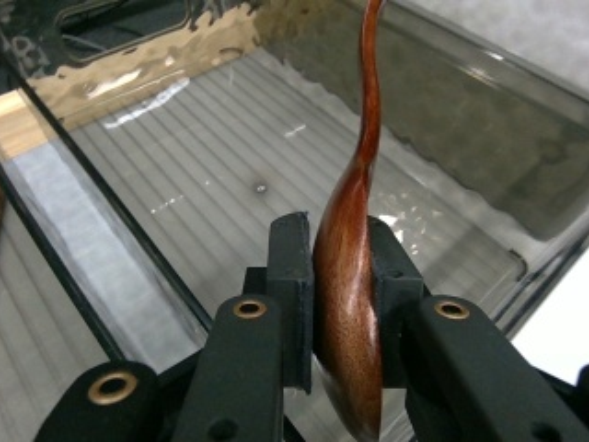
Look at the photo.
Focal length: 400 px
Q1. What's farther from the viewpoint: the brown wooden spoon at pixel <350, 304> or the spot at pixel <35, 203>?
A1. The spot at pixel <35, 203>.

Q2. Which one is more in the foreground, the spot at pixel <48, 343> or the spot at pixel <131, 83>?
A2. The spot at pixel <48, 343>.

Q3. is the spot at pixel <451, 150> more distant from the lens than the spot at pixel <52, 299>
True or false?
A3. True.

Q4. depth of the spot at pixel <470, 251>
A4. Roughly 20.6 centimeters.

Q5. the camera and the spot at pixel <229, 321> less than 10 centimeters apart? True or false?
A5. True.

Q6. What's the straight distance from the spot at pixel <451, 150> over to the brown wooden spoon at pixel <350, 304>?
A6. Roughly 16.2 centimeters.

